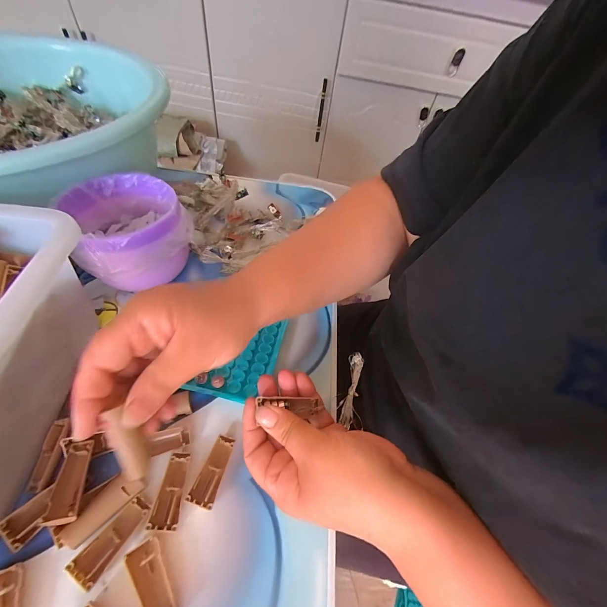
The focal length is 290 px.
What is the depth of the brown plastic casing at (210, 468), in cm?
22.3
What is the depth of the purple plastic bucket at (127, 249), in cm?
30.2
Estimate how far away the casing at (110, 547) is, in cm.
19.1
